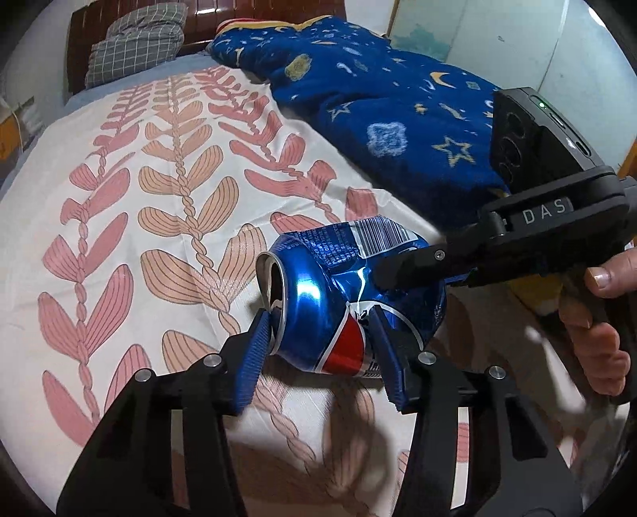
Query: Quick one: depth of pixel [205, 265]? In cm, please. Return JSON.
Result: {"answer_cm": 16.3}
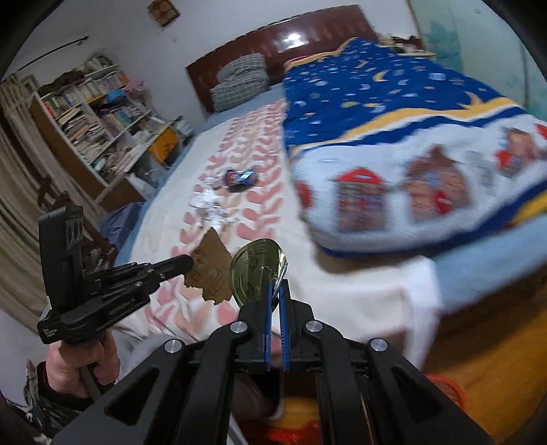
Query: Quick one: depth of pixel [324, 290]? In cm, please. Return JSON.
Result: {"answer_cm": 26.7}
